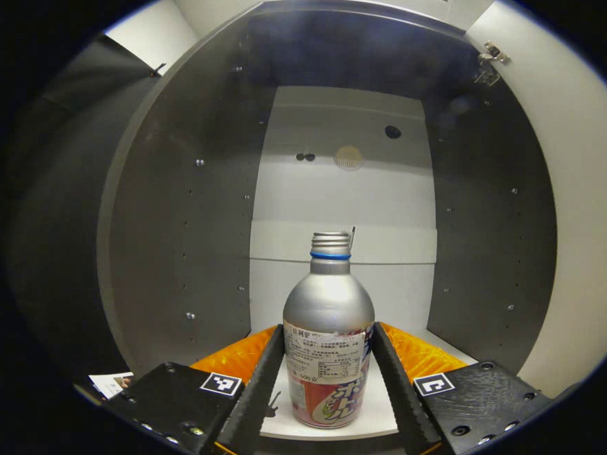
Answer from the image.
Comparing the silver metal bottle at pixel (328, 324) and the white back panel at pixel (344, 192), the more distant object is the white back panel.
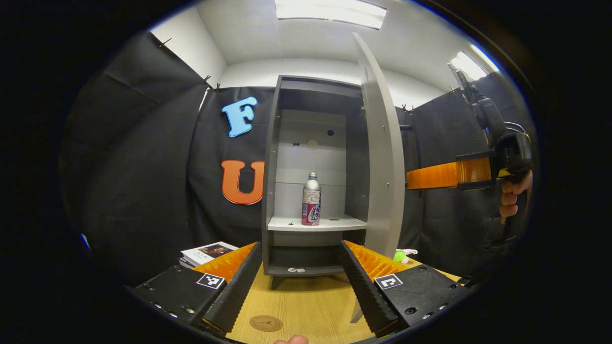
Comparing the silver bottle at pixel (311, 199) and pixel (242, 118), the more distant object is pixel (242, 118).
